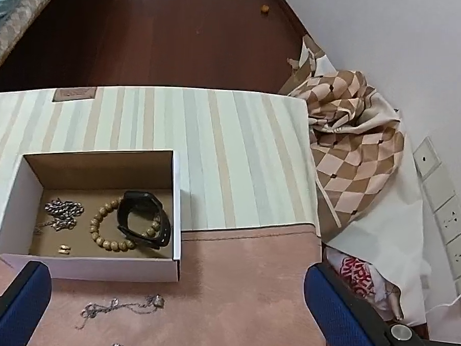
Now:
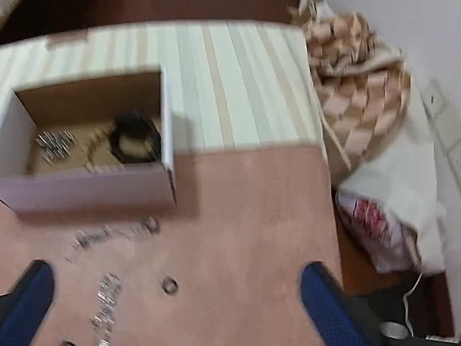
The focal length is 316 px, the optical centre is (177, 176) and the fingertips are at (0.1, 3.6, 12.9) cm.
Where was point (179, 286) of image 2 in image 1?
out of view
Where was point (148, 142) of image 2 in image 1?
[156, 223]
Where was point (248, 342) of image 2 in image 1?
out of view
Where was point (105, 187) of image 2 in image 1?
[115, 269]
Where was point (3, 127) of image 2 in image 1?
[12, 194]
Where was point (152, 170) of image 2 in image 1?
[161, 258]
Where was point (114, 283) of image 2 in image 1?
out of view
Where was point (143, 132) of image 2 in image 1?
[151, 212]
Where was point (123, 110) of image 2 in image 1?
[132, 187]
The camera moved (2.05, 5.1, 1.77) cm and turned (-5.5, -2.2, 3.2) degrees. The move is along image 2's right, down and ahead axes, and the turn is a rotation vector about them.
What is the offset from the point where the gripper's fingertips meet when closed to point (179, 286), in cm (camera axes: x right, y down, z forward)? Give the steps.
In image 1: out of view, so can't triangulate
Estimated depth ≈ 26.6 cm
Right of the camera ≈ 0.2 cm
Down from the camera ≈ 9.7 cm
Offset = (right, down, depth) - fingertips = (0.2, 9.7, 26.6) - (0.1, 3.6, 12.9) = (0.1, 6.1, 13.7) cm
Between the fingers? no
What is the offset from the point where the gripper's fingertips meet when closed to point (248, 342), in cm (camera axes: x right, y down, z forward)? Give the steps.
In image 1: out of view, so can't triangulate
Estimated depth ≈ 23.6 cm
Right of the camera ≈ 6.1 cm
Down from the camera ≈ 14.0 cm
Offset = (right, down, depth) - fingertips = (6.1, 14.0, 23.6) - (0.1, 3.6, 12.9) = (6.0, 10.4, 10.7) cm
Between the fingers? no
